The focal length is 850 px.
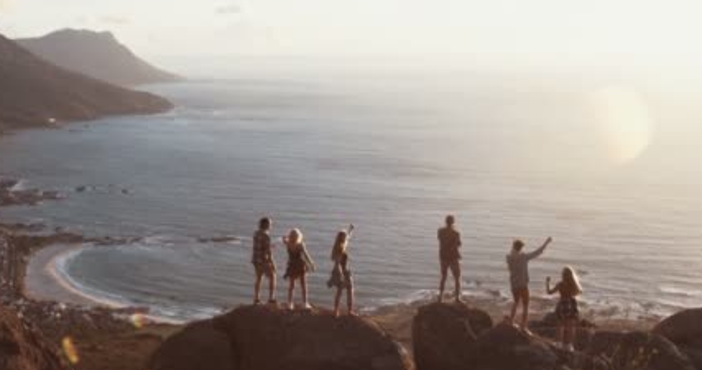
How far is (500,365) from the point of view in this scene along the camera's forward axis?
2182cm

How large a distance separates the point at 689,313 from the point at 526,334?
7.75 m

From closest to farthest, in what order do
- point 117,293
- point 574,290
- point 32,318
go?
point 574,290
point 32,318
point 117,293

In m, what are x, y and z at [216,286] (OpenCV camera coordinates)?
(-11.73, 8.92, 74.34)

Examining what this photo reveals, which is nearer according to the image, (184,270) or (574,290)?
(574,290)

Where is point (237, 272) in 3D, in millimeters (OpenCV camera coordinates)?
(-10414, 8044, 78368)

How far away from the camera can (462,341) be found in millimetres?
23397

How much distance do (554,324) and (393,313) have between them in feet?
129

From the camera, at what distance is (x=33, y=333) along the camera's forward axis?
992 inches

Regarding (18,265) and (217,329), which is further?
(18,265)

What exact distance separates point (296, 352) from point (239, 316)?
247cm

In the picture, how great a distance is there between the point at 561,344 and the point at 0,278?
59850 millimetres

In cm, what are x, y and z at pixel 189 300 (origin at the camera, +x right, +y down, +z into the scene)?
(-1337, 960, 7097)

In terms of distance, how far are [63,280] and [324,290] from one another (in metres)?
22.5

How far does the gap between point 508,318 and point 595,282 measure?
2211 inches

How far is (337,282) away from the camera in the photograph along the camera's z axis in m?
21.9

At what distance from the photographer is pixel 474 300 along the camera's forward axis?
70.0 m

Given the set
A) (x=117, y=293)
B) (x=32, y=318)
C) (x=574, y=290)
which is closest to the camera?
(x=574, y=290)

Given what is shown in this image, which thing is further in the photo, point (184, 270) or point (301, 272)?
point (184, 270)

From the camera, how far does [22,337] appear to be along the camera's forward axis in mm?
24197

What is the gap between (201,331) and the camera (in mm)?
23891

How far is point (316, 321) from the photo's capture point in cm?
2324

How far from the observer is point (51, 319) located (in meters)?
57.4
